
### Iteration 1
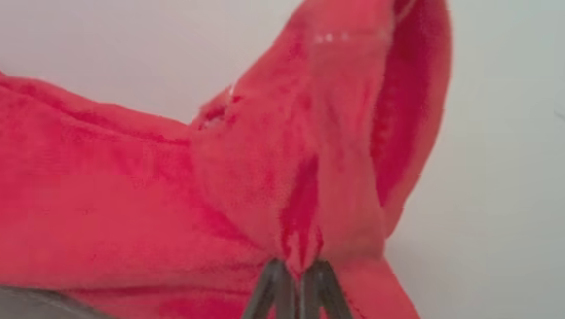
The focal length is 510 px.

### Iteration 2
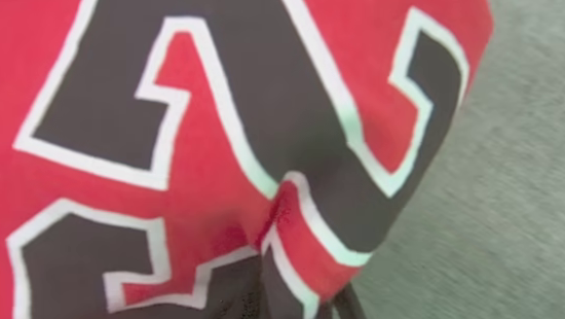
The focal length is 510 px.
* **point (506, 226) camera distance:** 14cm
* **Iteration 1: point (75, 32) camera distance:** 27cm
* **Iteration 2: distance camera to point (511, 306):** 14cm
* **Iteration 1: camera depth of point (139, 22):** 25cm
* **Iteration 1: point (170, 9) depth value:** 24cm
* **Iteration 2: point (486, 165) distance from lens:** 14cm
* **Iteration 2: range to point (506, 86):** 15cm
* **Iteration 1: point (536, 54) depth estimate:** 20cm
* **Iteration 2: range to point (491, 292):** 14cm
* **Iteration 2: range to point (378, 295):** 14cm
